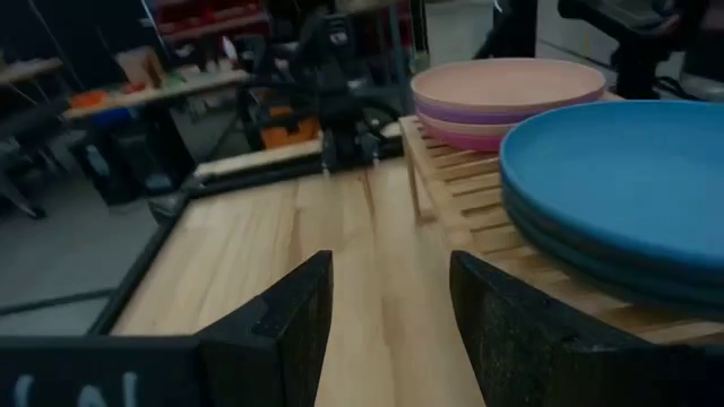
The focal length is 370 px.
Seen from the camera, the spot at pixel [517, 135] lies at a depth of 28.4cm.
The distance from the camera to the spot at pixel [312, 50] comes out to 54.5cm.
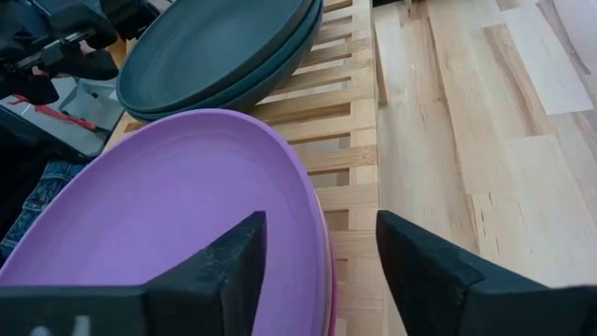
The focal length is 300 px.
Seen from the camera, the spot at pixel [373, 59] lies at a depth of 22.7cm.
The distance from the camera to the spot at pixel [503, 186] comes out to 30.3cm.
